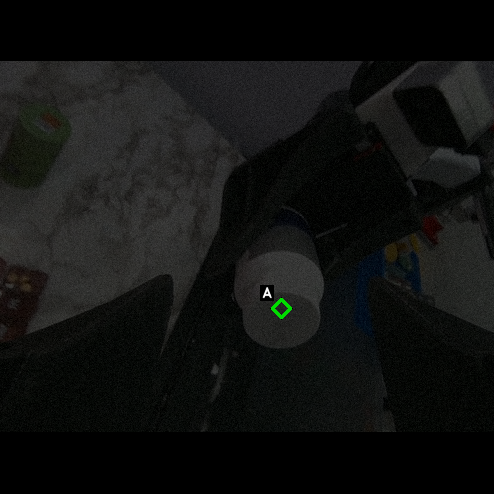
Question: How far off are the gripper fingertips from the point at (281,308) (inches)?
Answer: 1.0

